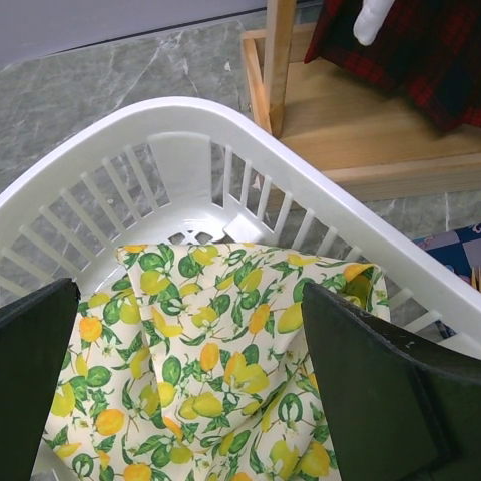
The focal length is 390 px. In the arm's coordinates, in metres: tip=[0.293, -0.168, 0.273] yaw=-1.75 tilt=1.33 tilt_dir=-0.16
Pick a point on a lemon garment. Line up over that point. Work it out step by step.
Lemon garment: pixel (186, 381)
Where the gripper would land: (209, 359)
Offset right in the picture ≈ -0.018 m
Offset up in the picture ≈ -0.014 m
Picture right, in the arm's axes = (cos(yaw), sin(yaw)) = (cos(-1.75), sin(-1.75)) = (-0.178, -0.984)
Picture up, in the arm's axes = (-sin(yaw), cos(yaw)) = (0.984, -0.178)
Move = offset right · picture right + offset up · picture up = -0.018 · (-0.178, -0.984) + (-0.014) · (0.984, -0.178) = (-0.011, 0.020) m
Goal = tip + move = (0.293, -0.168) + (-0.011, 0.020) = (0.282, -0.148) m
Distance to move = √((-0.011)² + 0.020²) = 0.023 m
Lined up before the move (within 0.02 m)? 0.023 ≥ 0.02, so no
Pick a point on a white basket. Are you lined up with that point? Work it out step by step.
White basket: pixel (57, 224)
Where the gripper would land: (209, 359)
Offset right in the picture ≈ -0.132 m
Offset up in the picture ≈ 0.111 m
Picture right, in the arm's axes = (cos(yaw), sin(yaw)) = (cos(-1.75), sin(-1.75)) = (-0.178, -0.984)
Picture up, in the arm's axes = (-sin(yaw), cos(yaw)) = (0.984, -0.178)
Move = offset right · picture right + offset up · picture up = -0.132 · (-0.178, -0.984) + 0.111 · (0.984, -0.178) = (0.133, 0.110) m
Goal = tip + move = (0.293, -0.168) + (0.133, 0.110) = (0.426, -0.058) m
Distance to move = √(0.133² + 0.110²) = 0.173 m
Lined up (within 0.02 m)? 0.173 ≥ 0.02, so no
